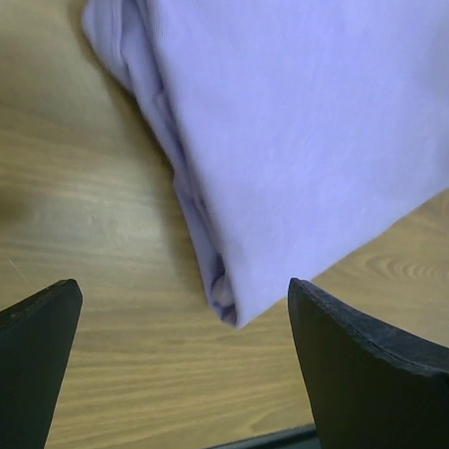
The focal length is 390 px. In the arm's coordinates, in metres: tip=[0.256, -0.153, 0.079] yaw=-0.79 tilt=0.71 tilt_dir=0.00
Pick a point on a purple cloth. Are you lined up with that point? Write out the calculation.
Purple cloth: at (310, 119)
Going straight down, the gripper lands at: (120, 232)
Offset right in the image ≈ 0.092 m
Offset up in the image ≈ 0.053 m
Image right, in the arm's axes = (cos(yaw), sin(yaw)) = (cos(-0.79), sin(-0.79)) = (0.704, -0.710)
Image up, in the arm's axes = (-sin(yaw), cos(yaw)) = (0.710, 0.704)
Move = offset right * image right + offset up * image up = 0.092 * (0.704, -0.710) + 0.053 * (0.710, 0.704) = (0.102, -0.028) m
Target = tip + move = (0.256, -0.153) + (0.102, -0.028) = (0.358, -0.181) m
Length of the move = sqrt(0.102^2 + (-0.028)^2) = 0.106 m
Lined up (within 0.02 m)? 0.106 >= 0.02, so no
